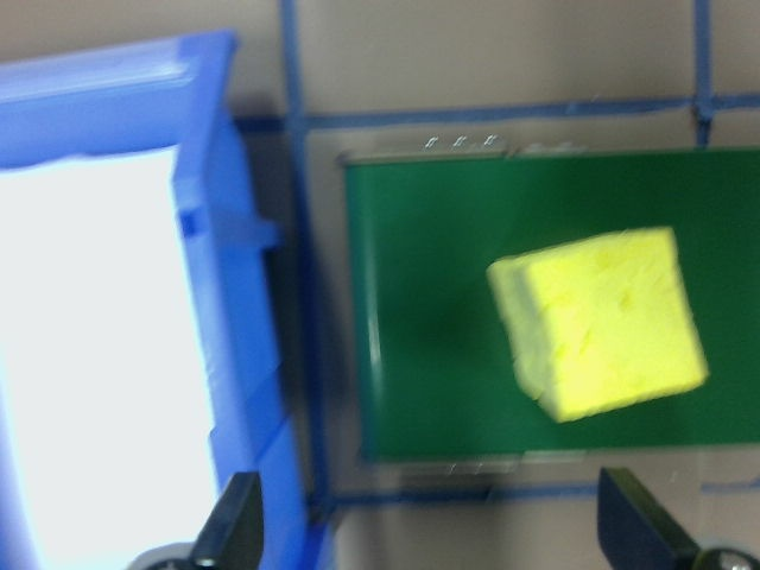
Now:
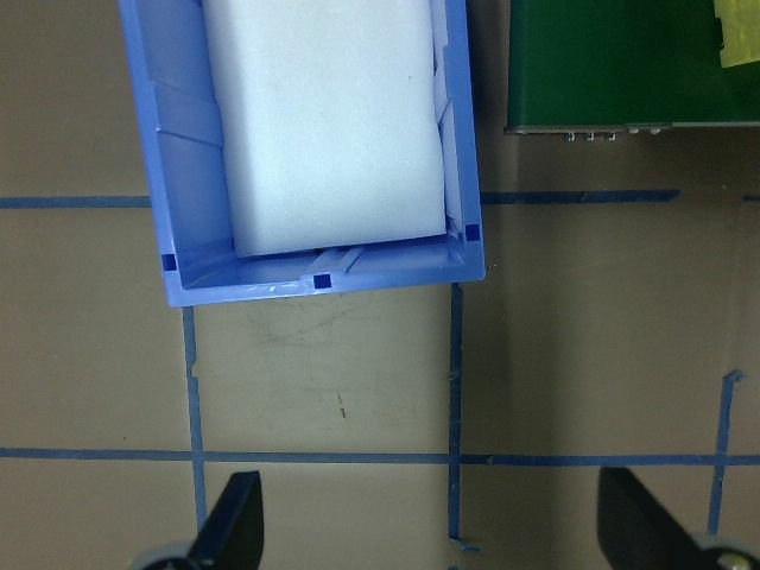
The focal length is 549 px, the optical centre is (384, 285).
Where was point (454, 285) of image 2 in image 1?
out of view
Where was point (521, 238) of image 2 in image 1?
[410, 553]
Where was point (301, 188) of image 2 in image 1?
[89, 525]
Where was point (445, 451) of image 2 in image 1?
out of view
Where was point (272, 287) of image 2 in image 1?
out of view
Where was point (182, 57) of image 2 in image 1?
out of view
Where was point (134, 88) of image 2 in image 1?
out of view
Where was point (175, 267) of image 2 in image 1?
out of view
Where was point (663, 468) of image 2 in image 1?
out of view
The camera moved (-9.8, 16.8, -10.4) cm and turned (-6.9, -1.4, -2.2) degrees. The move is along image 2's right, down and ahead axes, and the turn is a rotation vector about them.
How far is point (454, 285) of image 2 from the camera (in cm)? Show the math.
Match in image 1: out of view, so can't triangulate
Estimated depth ≈ 48.1 cm
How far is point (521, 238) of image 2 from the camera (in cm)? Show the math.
Match in image 1: (410, 553)
Lens distortion: small
With the camera's turn undone = (410, 553) rotated by (6.9, 1.4, 2.2) degrees = (413, 477)
Shift in y = 477 − 238 = 239 px
Pixels from centre = 477 − 285 = 192 px
Depth = (focal length × move down − pixels from centre × move ahead) ÷ shift = (549 × 16.8 − 192 × (-10.4)) ÷ 239 = (9223.2 − (-1996.8)) ÷ 239 = 11220 ÷ 239 = 46.9 cm
